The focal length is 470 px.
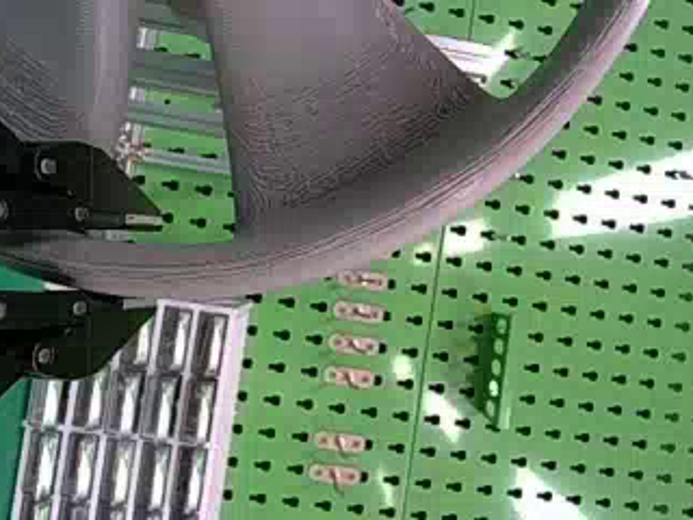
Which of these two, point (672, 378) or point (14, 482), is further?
point (672, 378)

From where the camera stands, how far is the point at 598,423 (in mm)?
701

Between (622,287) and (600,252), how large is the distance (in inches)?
2.46

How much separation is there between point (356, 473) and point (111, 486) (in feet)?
1.05

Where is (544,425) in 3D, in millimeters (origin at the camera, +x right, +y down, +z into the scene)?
(296, 248, 693)

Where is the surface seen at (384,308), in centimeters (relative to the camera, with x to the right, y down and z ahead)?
(5.4, 7.0, 67.4)

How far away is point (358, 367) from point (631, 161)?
52.8 centimetres

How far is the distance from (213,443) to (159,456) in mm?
61

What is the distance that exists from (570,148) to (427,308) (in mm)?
333

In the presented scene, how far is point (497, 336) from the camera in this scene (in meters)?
0.66

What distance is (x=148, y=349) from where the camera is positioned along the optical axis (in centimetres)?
51.3

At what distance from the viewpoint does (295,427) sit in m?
0.66

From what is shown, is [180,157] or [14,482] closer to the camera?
[14,482]

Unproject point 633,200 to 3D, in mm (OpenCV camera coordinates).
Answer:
(445, -92, 721)

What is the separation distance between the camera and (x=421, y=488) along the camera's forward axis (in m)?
0.67

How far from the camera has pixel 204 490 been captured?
0.51 m

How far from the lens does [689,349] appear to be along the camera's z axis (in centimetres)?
71.8

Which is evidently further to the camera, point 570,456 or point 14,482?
point 570,456

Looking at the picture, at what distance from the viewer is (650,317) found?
2.341 feet

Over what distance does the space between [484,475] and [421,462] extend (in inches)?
3.84

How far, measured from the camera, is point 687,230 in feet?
2.38
